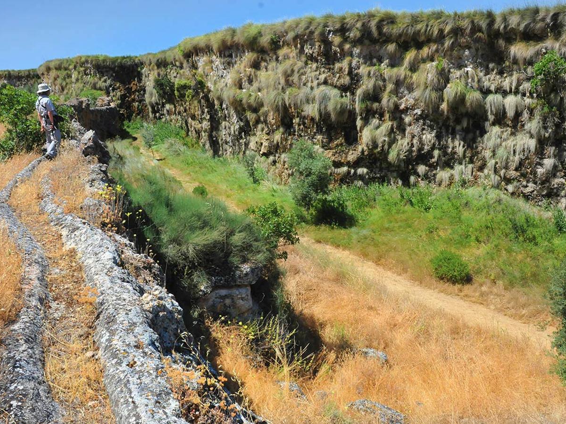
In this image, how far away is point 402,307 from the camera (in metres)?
9.54

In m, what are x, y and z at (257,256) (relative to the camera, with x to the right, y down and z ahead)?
(-0.40, 0.71, 6.89)

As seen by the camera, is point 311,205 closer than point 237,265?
No

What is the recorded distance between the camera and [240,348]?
571 centimetres

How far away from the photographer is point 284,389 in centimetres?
451

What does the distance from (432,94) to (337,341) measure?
995 cm

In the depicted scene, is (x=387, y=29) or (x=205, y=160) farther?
(x=205, y=160)

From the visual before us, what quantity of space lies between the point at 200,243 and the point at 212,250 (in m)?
0.24

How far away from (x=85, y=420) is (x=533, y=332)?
9382 mm

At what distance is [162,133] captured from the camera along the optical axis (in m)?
24.5

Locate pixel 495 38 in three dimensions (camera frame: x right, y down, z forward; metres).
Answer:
(6.67, -5.45, 13.88)

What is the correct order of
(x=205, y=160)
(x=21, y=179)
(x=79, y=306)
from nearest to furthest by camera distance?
(x=79, y=306) → (x=21, y=179) → (x=205, y=160)

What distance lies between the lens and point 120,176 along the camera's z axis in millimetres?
8434

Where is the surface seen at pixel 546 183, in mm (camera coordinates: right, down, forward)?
(7792, -843, 13123)

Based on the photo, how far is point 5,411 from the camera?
2459 millimetres

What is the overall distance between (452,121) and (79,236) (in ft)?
43.1

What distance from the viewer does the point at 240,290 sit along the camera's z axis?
6.52 metres

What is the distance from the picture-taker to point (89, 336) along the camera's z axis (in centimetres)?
337

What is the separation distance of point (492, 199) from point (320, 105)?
22.8 feet

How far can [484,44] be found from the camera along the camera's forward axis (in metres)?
14.1

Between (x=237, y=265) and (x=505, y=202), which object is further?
(x=505, y=202)

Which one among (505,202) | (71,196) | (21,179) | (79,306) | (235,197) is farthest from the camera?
(235,197)

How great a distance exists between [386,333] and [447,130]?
8.89 meters
